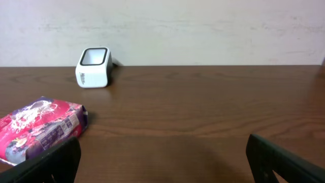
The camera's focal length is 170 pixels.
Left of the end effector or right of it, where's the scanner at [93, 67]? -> left
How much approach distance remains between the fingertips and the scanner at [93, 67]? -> 14.5 in
